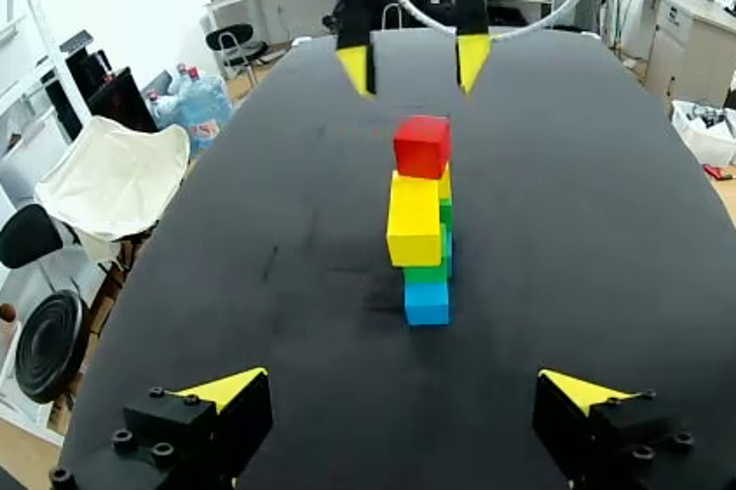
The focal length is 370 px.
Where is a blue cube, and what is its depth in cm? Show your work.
Position in the image: (424, 299)
Edges: (405, 304), (449, 304)
Apparent size = 449 - 405 = 44 px
True size: about 3.0 cm
Depth = focal length * true size / apparent size = 370 * 3.0 / 44 = 25.2 cm
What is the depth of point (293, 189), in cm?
39.0
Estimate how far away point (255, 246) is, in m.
0.34
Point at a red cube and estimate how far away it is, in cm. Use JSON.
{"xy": [421, 136], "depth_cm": 22.4}
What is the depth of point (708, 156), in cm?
138.9
